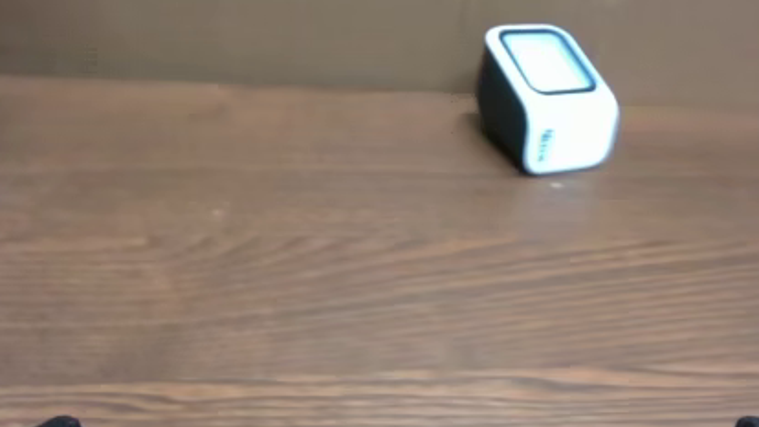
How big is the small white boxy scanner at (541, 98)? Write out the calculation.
Actual size ≈ 11.9 cm
Endpoints: (477, 98), (615, 98)
Size in the image = 615 − 477 = 138 px
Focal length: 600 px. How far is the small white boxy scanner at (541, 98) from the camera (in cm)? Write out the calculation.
Distance from the camera = focal length × actual size ÷ size in the image = 600 × 11.9 ÷ 138 = 51.7 cm
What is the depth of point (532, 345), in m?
0.35
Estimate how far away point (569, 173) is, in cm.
52.0
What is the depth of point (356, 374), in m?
0.32
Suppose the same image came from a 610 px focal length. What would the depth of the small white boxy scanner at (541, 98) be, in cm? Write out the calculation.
Distance from the camera = focal length × actual size ÷ size in the image = 610 × 11.9 ÷ 138 = 52.6 cm
